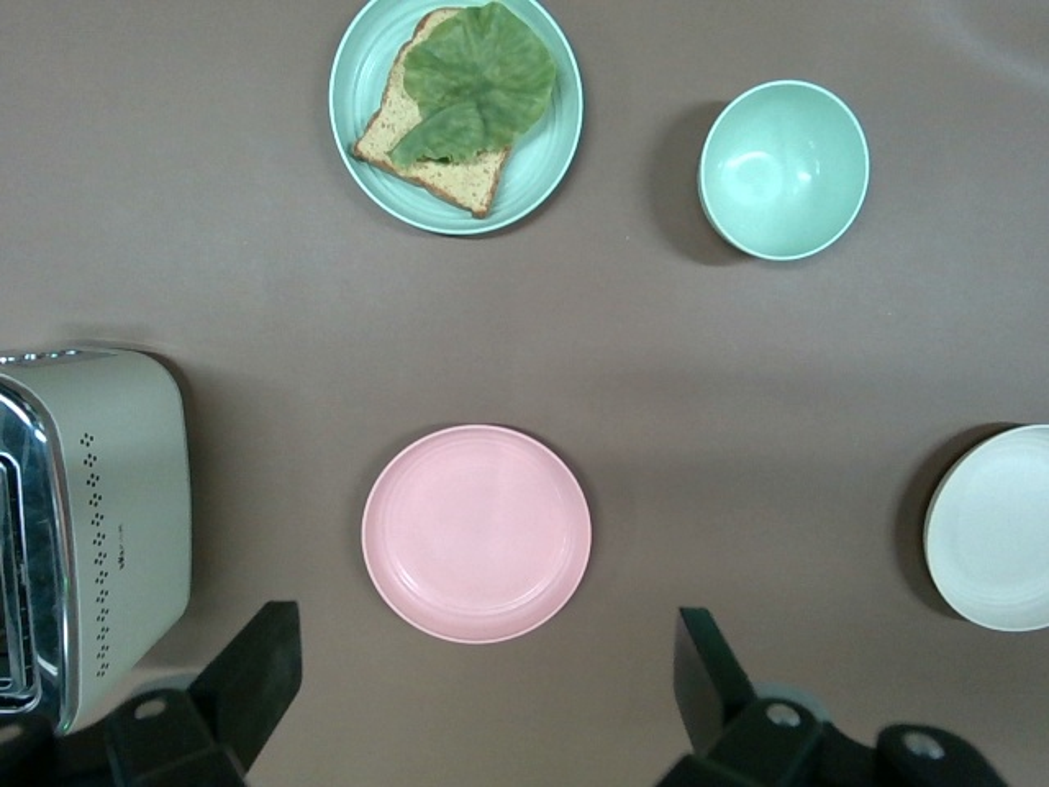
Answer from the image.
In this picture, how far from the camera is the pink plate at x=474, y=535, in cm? 57.3 cm
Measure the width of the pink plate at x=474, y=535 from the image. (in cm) 20.2 cm
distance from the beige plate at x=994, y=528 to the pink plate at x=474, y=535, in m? 0.483 m
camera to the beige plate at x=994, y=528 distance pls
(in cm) 58.6 cm
